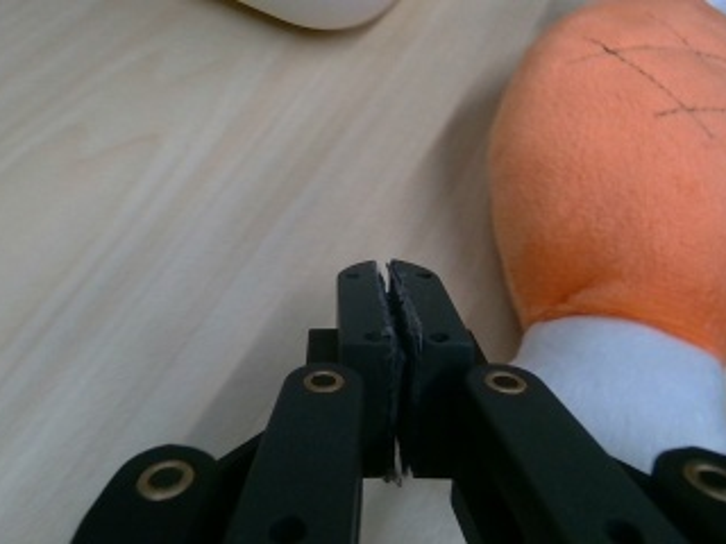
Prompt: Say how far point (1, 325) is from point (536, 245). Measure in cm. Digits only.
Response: 13.8

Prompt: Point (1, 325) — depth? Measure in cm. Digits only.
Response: 12.0

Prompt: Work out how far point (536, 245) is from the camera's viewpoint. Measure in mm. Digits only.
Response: 128

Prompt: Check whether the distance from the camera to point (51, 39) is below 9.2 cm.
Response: no

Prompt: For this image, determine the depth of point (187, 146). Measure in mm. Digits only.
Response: 152

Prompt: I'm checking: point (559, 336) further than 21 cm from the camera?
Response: no

